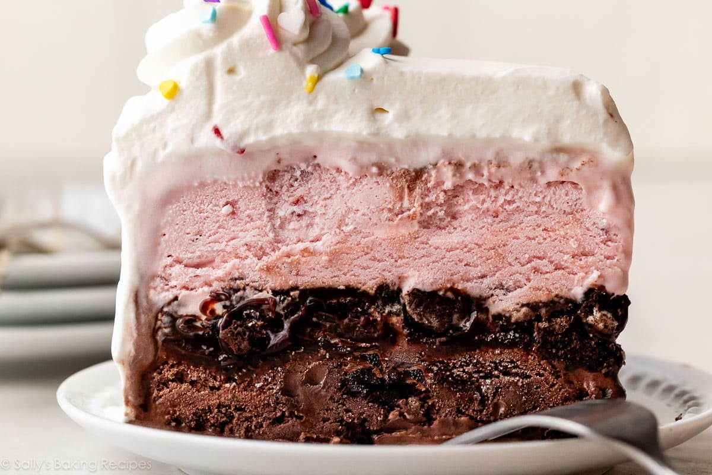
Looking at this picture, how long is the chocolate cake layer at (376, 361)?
roughly 0.103 m
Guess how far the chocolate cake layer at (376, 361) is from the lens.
roughly 0.249 m
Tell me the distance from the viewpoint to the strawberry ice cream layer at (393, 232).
roughly 0.247 m
